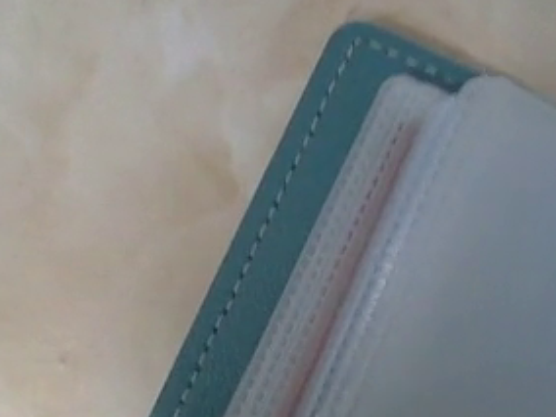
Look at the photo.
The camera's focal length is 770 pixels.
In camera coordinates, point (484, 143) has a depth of 9.8 centimetres.
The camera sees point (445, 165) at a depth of 9.8 centimetres.
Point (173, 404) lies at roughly 11.7 centimetres from the camera.
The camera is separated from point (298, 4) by 12.6 centimetres.
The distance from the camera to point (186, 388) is 11.7 centimetres.
